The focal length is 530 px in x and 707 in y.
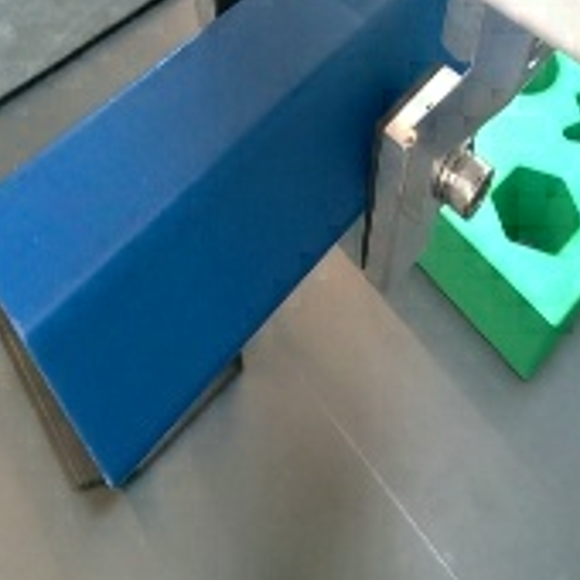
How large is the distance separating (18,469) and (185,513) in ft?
0.34

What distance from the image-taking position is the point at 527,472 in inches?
11.80

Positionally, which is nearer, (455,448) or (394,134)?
(394,134)

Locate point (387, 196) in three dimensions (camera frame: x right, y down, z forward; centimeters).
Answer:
(2.1, -1.5, 11.5)

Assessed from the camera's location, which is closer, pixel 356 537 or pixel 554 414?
pixel 356 537

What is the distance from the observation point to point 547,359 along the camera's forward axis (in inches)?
12.93

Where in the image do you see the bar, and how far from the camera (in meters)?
(158, 257), 0.091 meters

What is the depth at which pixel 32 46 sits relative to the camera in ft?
1.49

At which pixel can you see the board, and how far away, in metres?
(554, 216), 0.336 metres

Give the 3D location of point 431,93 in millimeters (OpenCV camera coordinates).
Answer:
(29, -31, 110)

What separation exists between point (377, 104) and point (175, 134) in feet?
0.15

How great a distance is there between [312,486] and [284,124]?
22.7cm

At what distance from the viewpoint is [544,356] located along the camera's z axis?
31.8 cm

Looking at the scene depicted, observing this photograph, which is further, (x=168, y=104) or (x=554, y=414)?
(x=554, y=414)

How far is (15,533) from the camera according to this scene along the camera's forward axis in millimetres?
298

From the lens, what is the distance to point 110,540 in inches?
11.60

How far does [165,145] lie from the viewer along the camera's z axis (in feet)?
0.32

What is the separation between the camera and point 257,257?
109mm

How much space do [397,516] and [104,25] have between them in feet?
1.31
